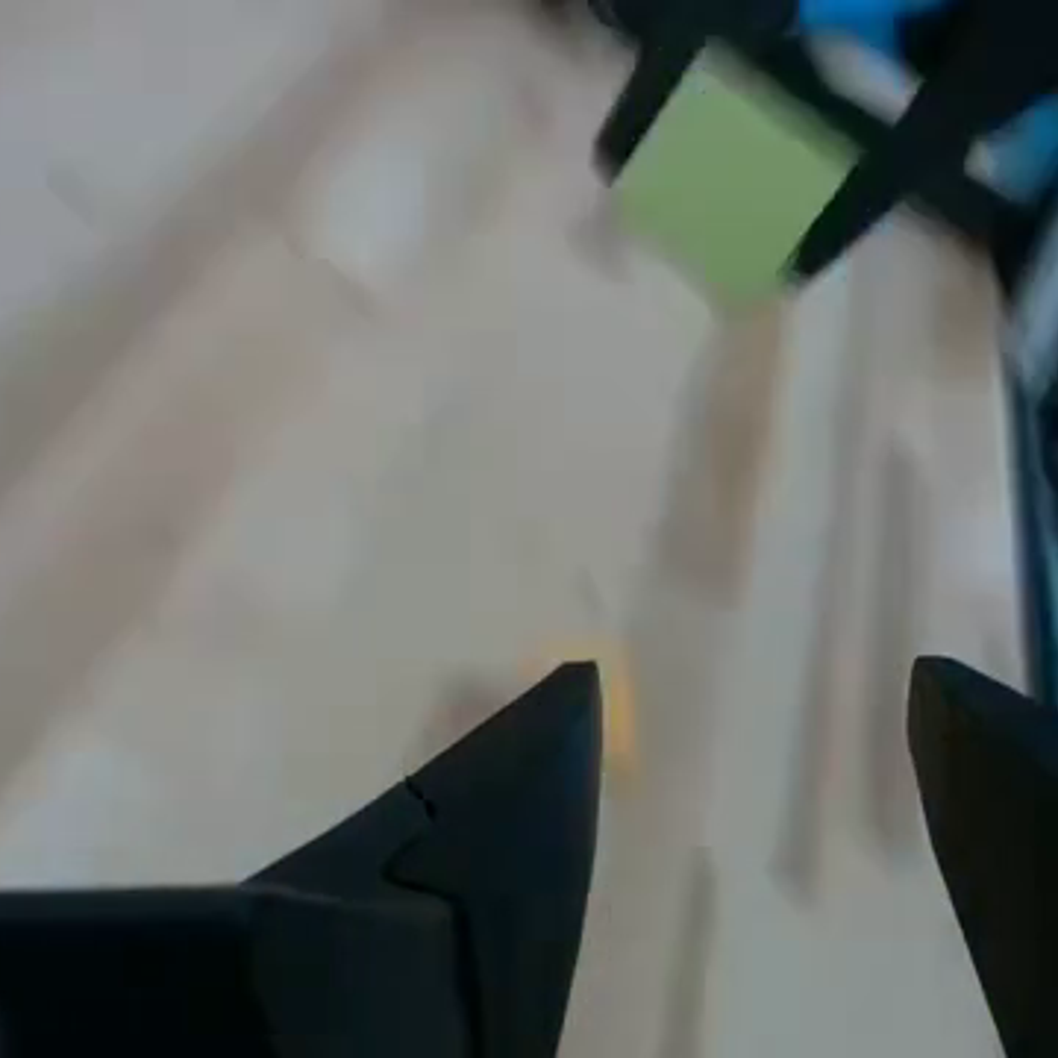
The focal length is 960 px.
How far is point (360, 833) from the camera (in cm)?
6.6
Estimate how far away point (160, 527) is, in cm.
27.8
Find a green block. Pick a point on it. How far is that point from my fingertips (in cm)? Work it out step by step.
Where the fingertips would meet: at (755, 705), depth ≈ 11.0 cm
Green block: at (733, 174), depth ≈ 15.4 cm
Ahead = object depth − fingertip depth = 15.4 − 11.0 = 4.4 cm
Right of the fingertips ≈ 0.1 cm
Down from the fingertips ≈ -7.8 cm
Total distance = √(ahead² + right² + down²) = √(4.4² + 0.1² + (-7.8)²) = 9.0 cm
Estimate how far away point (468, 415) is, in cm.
35.3
